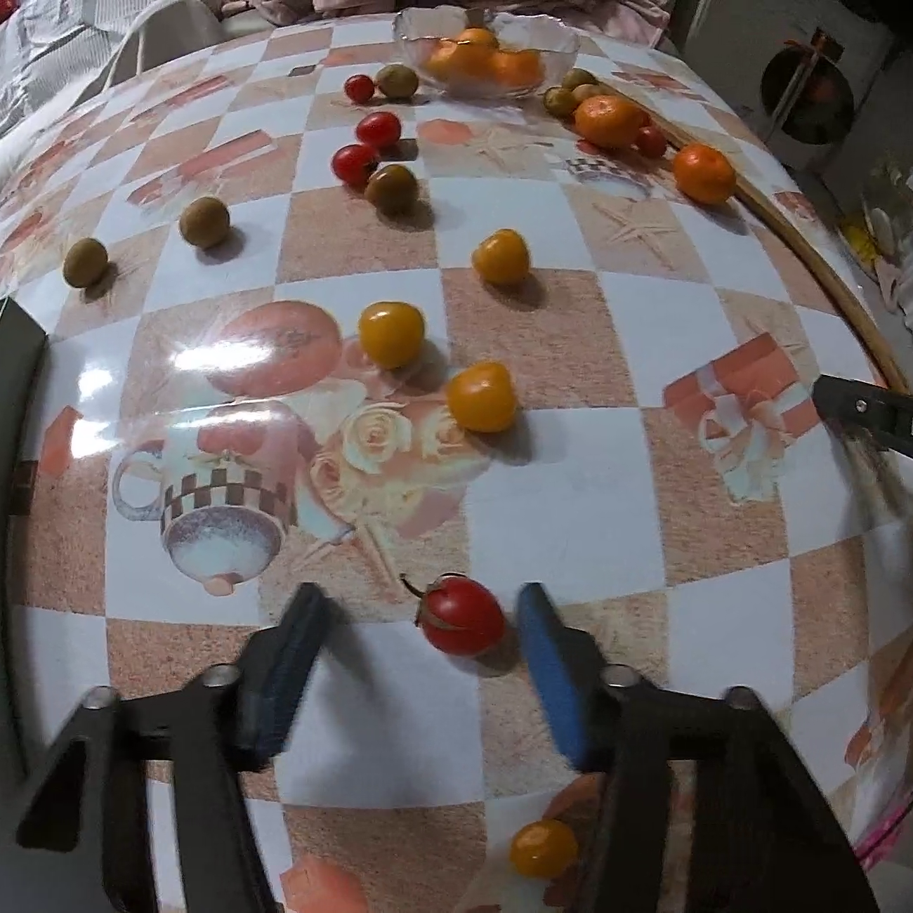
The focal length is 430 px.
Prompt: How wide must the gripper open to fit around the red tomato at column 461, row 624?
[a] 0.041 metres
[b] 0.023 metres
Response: [b]

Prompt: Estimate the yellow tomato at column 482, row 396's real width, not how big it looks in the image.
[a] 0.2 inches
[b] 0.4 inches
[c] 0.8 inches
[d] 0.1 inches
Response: [c]

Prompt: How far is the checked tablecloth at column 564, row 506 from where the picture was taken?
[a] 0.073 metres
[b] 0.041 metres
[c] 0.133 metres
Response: [c]

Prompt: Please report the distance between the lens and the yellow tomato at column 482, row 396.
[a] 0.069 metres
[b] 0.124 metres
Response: [b]

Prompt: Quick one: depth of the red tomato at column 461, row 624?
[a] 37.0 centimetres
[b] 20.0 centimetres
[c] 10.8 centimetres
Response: [c]

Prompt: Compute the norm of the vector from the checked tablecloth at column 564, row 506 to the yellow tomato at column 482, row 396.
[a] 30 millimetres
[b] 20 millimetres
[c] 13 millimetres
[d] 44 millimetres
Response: [d]

